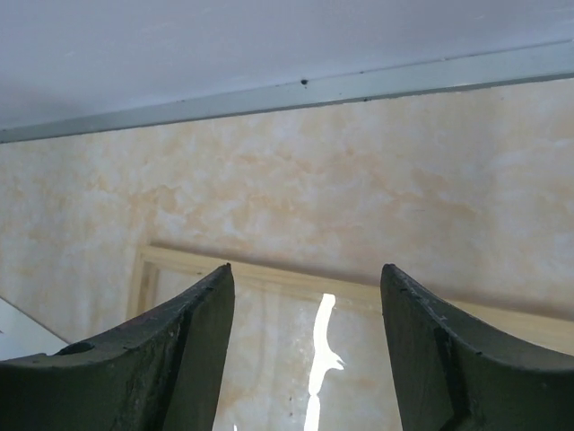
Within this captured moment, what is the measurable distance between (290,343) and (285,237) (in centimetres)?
8.3

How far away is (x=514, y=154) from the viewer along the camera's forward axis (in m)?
0.230

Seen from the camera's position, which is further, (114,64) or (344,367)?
(114,64)

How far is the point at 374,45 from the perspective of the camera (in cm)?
26.6

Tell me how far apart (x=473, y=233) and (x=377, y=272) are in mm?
70

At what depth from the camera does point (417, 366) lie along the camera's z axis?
0.312ft

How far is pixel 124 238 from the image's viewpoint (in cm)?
43.4

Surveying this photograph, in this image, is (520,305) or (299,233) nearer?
(520,305)

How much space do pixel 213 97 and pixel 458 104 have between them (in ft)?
0.792

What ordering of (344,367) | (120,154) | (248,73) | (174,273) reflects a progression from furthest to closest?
(120,154)
(174,273)
(248,73)
(344,367)

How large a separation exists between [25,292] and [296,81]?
46.1cm

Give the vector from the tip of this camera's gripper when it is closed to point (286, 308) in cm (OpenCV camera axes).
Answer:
(-0.8, 5.2, 15.9)

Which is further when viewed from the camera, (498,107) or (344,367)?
(344,367)

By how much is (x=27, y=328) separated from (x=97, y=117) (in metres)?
0.284

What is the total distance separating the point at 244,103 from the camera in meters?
0.370

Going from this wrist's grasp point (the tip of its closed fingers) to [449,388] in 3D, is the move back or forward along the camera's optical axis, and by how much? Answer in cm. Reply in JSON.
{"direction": "back", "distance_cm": 7.6}

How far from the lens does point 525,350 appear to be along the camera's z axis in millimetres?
67

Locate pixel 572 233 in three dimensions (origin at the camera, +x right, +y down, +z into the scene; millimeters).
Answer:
(164, 10, 208)

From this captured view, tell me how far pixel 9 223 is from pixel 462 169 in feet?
2.028

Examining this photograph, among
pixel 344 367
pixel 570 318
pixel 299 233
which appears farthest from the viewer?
pixel 299 233

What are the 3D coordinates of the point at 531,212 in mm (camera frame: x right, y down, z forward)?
(147, -2, 221)

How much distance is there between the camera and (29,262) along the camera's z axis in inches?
21.31

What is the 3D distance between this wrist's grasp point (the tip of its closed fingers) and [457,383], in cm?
8.4

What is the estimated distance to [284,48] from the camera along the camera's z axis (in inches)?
11.39

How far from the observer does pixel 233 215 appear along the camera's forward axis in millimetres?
352

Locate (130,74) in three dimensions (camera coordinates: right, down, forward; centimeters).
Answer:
(-14.6, -13.3, 37.6)

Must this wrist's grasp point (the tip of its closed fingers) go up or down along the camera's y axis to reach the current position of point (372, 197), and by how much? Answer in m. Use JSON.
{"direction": "up", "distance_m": 0.035}
